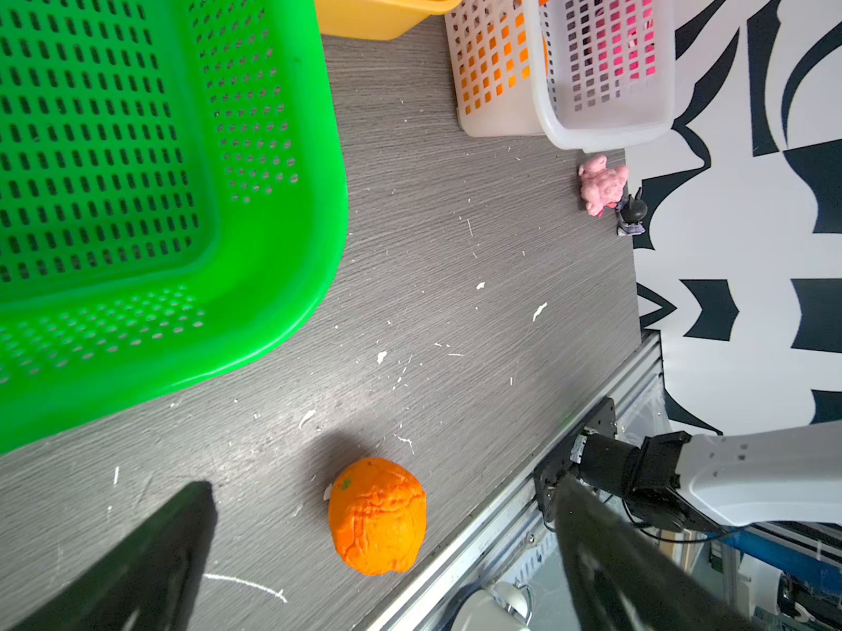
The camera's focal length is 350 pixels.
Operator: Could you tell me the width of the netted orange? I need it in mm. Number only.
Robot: 66
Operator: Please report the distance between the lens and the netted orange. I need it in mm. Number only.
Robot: 232
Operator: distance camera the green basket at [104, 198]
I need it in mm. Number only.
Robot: 184
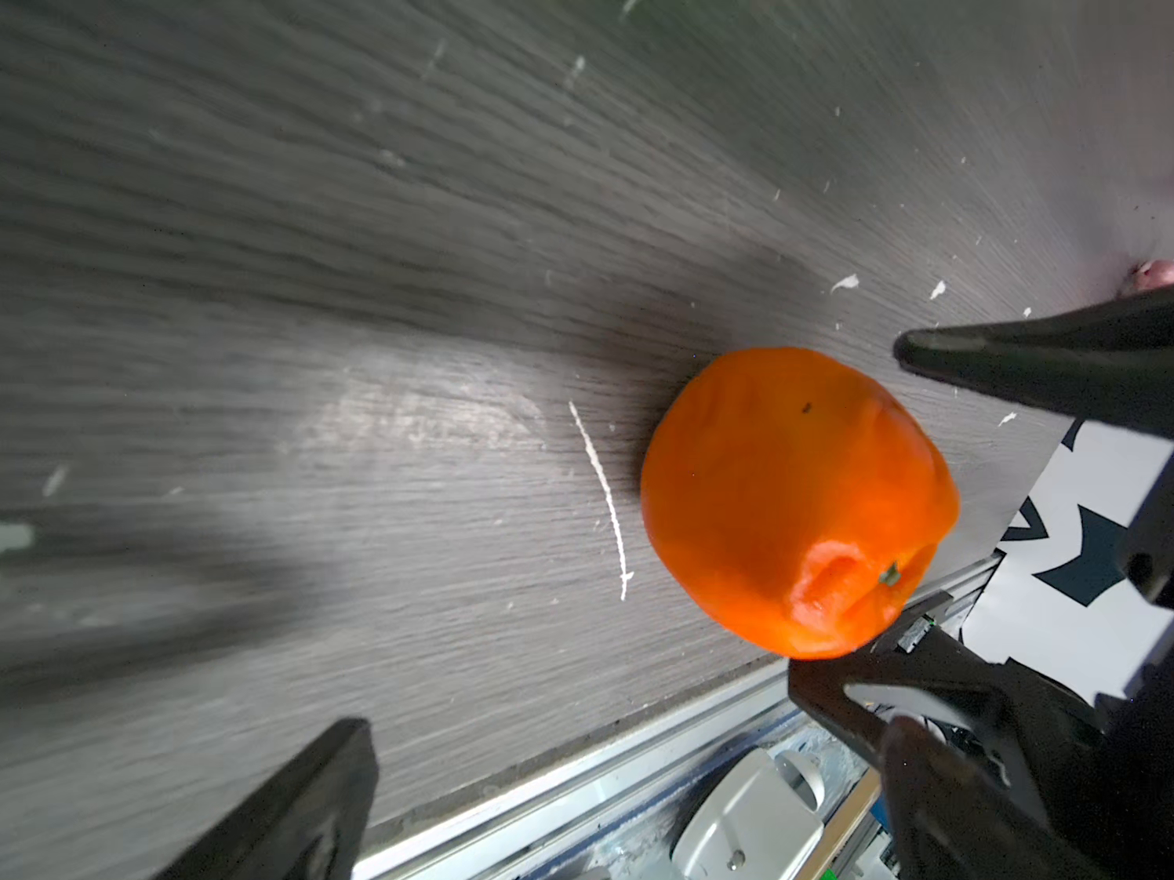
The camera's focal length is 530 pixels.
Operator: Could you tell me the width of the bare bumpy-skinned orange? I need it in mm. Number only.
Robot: 71
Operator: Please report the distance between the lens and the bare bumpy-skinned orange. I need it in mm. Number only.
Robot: 109
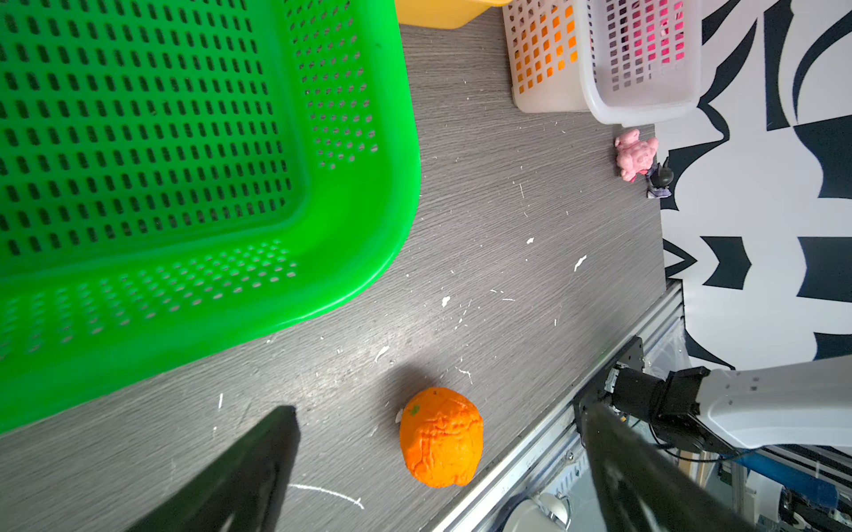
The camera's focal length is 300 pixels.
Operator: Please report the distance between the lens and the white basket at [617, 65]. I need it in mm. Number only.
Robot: 407
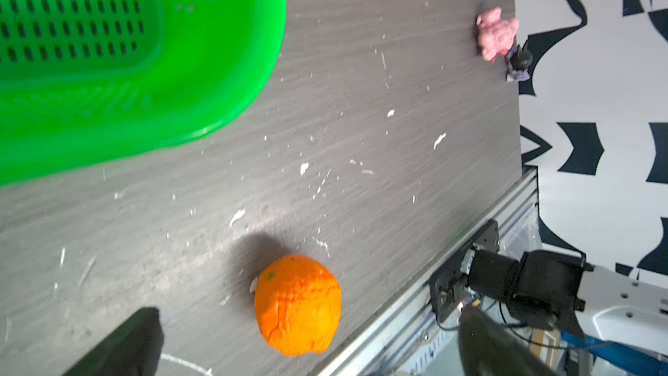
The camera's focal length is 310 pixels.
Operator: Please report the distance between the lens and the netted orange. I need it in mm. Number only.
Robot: 228
